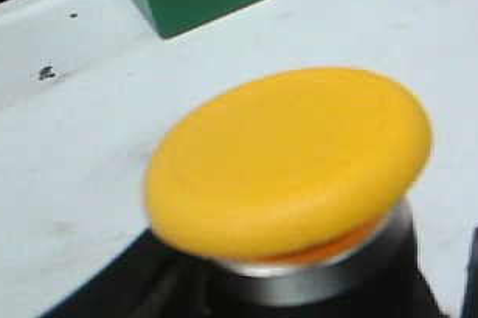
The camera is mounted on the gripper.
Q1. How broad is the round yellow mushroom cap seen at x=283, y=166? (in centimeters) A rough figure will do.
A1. 4

